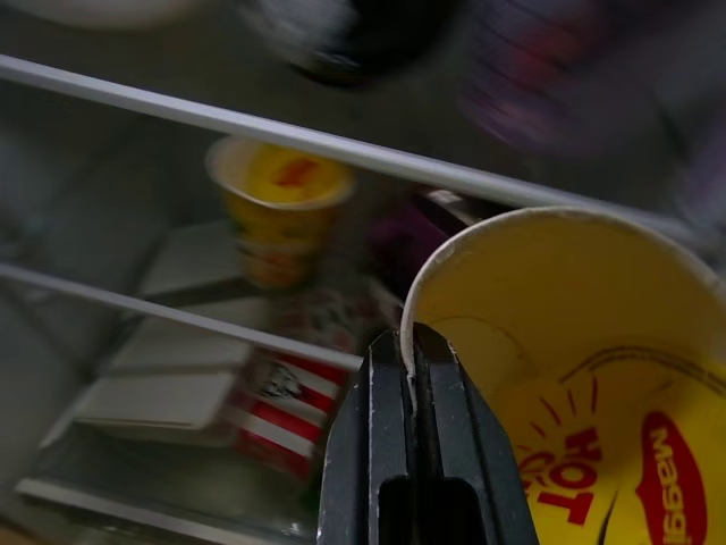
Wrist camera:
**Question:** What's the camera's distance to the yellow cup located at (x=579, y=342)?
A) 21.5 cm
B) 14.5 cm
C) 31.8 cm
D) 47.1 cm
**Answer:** B

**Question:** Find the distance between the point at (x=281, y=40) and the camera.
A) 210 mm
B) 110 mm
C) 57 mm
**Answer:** A

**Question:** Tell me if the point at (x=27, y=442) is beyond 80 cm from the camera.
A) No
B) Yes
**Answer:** A

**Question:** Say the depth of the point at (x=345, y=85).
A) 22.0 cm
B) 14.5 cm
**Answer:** A

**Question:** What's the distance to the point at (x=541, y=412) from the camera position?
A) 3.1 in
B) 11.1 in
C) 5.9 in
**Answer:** C

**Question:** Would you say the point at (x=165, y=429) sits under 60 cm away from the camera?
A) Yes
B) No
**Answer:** A

